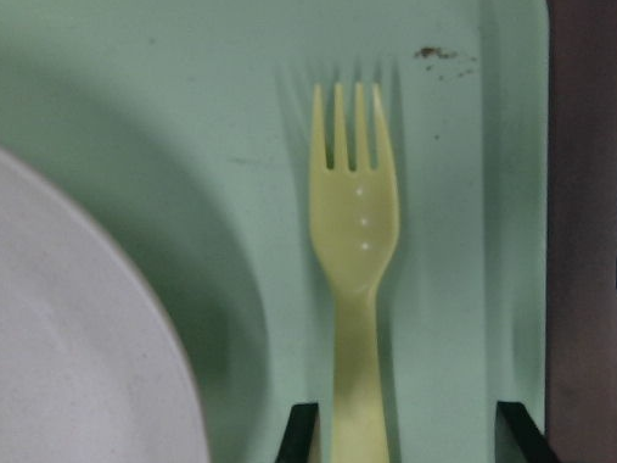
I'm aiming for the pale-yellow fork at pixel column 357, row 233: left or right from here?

Left

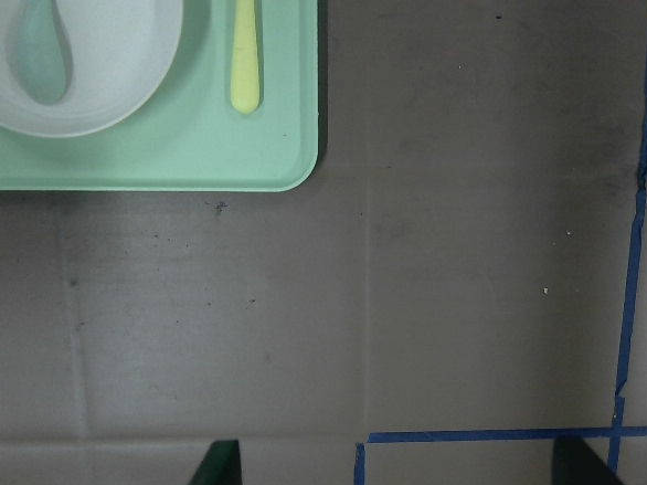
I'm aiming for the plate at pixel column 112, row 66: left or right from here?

Left

